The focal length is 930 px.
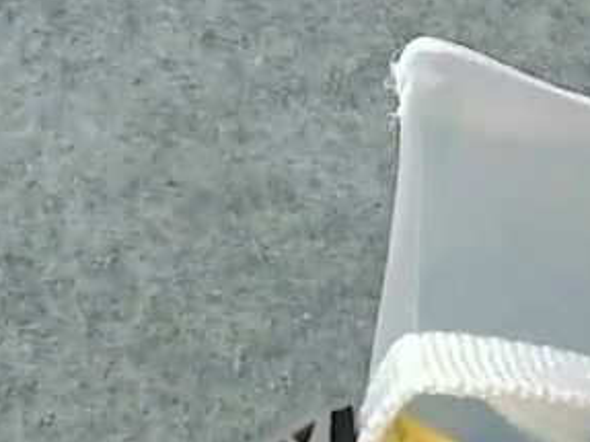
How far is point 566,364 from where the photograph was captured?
0.373 feet

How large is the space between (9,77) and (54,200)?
0.145 ft

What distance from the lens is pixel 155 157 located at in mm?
295

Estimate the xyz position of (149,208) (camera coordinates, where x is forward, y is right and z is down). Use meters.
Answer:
(0.289, -0.044, -0.003)

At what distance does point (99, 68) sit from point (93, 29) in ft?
0.05

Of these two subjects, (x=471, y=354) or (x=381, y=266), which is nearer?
(x=471, y=354)

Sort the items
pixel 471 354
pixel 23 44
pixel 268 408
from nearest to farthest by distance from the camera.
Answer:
pixel 471 354 < pixel 268 408 < pixel 23 44

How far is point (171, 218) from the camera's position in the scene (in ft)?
0.95

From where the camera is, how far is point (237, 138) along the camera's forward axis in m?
0.30

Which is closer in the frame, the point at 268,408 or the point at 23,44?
the point at 268,408

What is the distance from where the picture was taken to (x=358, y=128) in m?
0.30

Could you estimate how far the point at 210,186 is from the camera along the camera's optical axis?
11.49 inches

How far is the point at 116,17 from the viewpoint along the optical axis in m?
0.31

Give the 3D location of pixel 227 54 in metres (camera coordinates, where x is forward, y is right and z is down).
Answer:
(0.308, -0.021, -0.053)

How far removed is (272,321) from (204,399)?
0.098 feet

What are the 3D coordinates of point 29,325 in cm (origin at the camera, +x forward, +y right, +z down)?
(27.8, -7.6, 3.0)

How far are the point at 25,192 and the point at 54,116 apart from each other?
0.085ft

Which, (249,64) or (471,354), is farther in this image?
(249,64)

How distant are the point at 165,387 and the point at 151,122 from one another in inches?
3.30

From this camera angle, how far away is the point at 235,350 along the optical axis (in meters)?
0.27

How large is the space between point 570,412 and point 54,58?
9.27 inches

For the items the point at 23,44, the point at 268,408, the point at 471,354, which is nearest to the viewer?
the point at 471,354

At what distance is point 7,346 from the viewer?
10.85 inches
